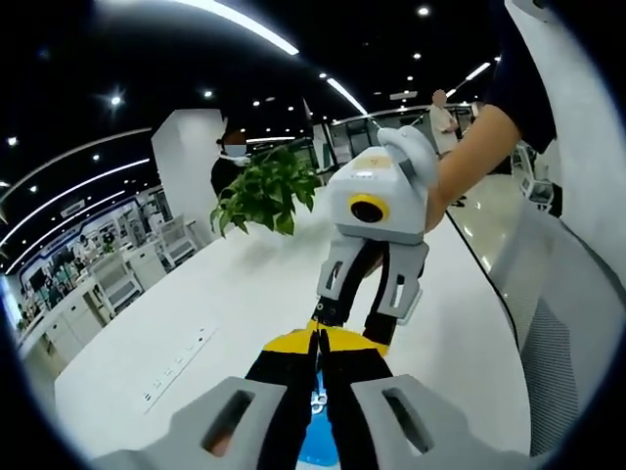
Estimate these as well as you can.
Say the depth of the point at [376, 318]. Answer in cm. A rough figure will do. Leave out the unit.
14

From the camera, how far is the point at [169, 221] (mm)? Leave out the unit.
2212

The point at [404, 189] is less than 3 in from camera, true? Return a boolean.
false

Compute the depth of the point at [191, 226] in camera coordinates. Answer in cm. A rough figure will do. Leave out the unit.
254

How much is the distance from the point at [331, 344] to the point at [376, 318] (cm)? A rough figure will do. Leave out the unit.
6

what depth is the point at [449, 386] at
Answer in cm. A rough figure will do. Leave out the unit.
17

